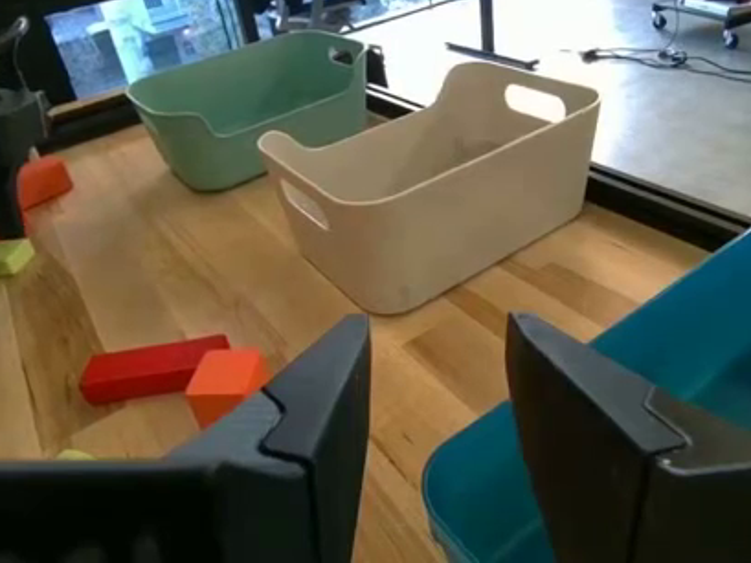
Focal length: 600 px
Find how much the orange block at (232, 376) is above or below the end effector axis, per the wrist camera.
Down: 106 millimetres.
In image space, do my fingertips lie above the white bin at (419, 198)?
No.
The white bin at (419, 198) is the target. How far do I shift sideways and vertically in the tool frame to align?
Right: 5 millimetres, down: 35 millimetres.
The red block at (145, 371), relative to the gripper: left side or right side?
Left.
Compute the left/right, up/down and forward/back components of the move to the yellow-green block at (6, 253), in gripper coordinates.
Left: 293 millimetres, down: 111 millimetres, forward: 307 millimetres.
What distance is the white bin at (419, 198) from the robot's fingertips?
202 millimetres.
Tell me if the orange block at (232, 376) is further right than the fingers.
No.
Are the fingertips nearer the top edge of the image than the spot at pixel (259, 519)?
Yes.
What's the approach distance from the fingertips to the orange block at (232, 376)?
143 millimetres.
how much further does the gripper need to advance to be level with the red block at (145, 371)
175 millimetres.
